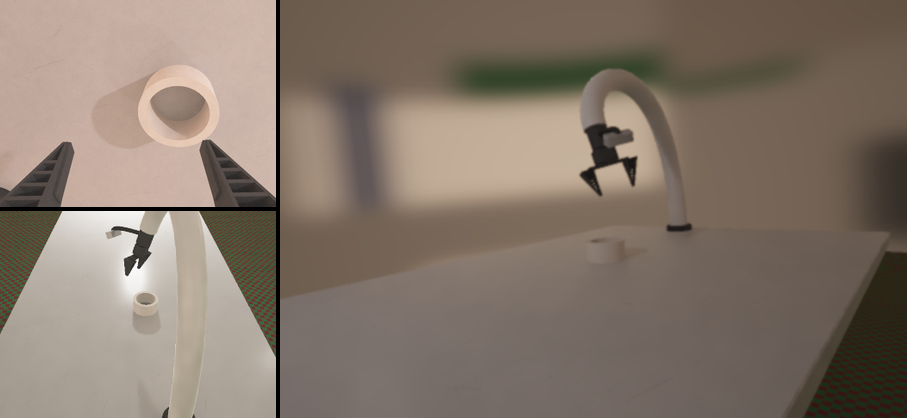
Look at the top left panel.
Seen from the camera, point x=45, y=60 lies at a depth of 12 in.
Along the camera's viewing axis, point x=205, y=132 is 10 in out.
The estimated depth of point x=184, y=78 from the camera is 9 in.
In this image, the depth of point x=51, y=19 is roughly 11 in.
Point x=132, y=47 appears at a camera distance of 11 in.
